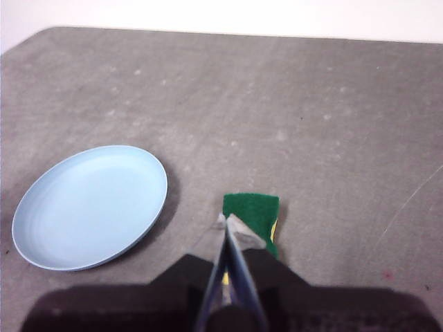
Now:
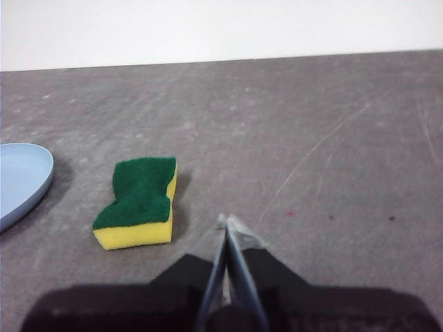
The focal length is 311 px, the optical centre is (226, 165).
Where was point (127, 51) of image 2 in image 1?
[212, 19]
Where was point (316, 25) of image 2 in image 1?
[431, 10]
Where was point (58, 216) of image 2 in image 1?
[174, 234]
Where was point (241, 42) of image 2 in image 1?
[338, 20]
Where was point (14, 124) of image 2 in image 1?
[115, 108]
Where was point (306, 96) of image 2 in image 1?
[410, 111]
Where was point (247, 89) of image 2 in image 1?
[342, 89]
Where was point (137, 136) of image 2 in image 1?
[232, 144]
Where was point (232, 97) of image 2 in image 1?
[326, 100]
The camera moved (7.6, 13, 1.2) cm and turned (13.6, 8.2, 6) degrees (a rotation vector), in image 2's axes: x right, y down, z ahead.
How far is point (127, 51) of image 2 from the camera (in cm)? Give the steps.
In image 1: (212, 19)
Lens distortion: small
Corrected for the turn = (212, 19) rotated by (-13.6, -8.2, -6) degrees = (159, 104)
Shift in y = 104 − 51 = 53 px
Pixels from centre = 104 − 165 = -61 px
Depth = (focal length × move down − pixels from centre × move ahead) ÷ shift = (311 × 13 − (-61) × 1.2) ÷ 53 = (4043 − (-73.2)) ÷ 53 = 4116.2 ÷ 53 = 77.7 cm
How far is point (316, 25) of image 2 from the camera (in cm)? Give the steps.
In image 1: (431, 10)
Lens distortion: small
Corrected for the turn = (431, 10) rotated by (-13.6, -8.2, -6) degrees = (348, 86)
Shift in y = 86 − 25 = 61 px
Pixels from centre = 86 − 165 = -79 px
Depth = (focal length × move down − pixels from centre × move ahead) ÷ shift = (311 × 13 − (-79) × 1.2) ÷ 61 = (4043 − (-94.8)) ÷ 61 = 4137.8 ÷ 61 = 67.8 cm
